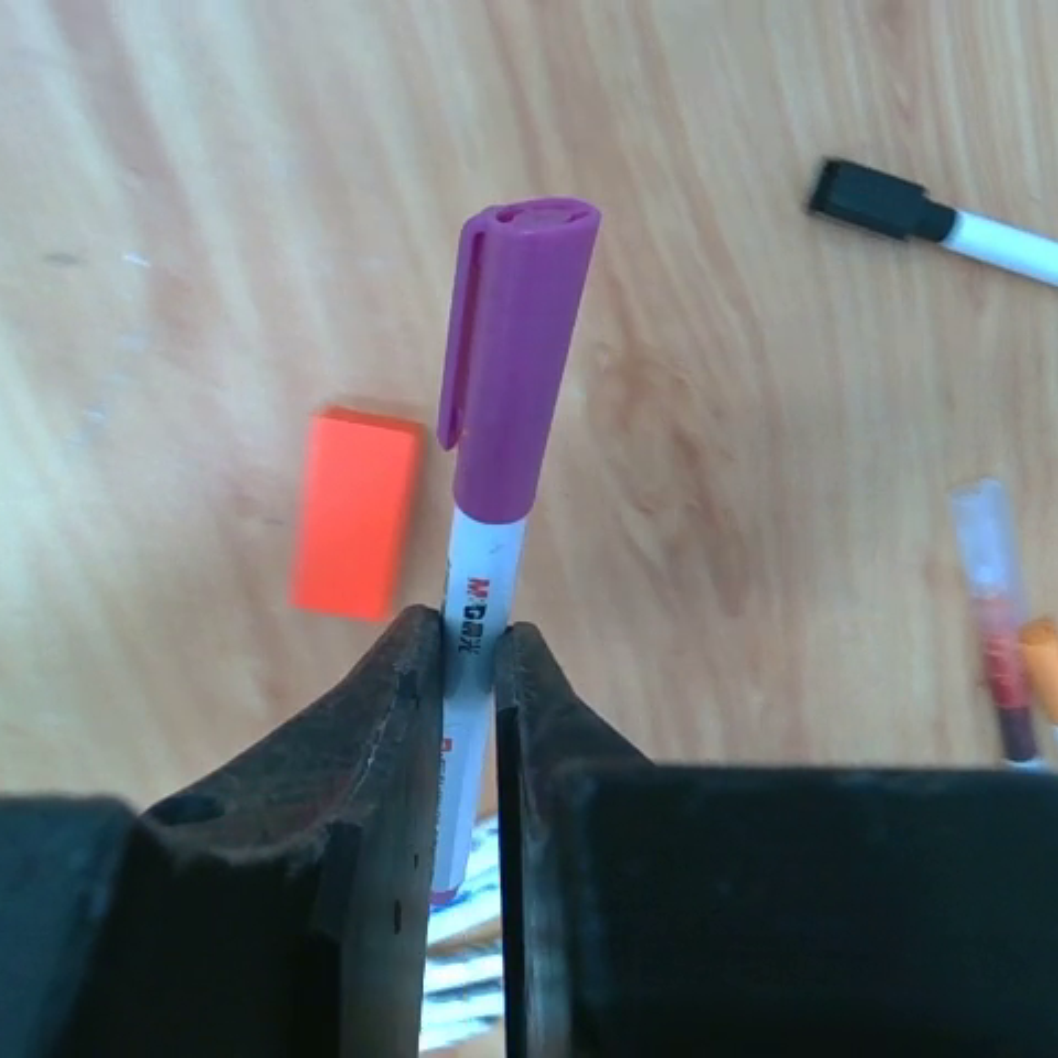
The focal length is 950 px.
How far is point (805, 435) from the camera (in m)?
0.243
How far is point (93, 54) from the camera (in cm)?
21.0
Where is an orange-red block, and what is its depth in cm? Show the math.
Position in the image: (362, 446)
Opposite edges: (335, 614), (370, 414)
Apparent size = sqrt((370 - 335)**2 + (614 - 414)**2) = 203 px
Physical size ~ 5.1 cm
Distance from the camera = focal length * physical size / apparent size = 950 * 5.1 / 203 = 23.9 cm
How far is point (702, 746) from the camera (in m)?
0.270
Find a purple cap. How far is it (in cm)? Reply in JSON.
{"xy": [525, 243], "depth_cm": 9.8}
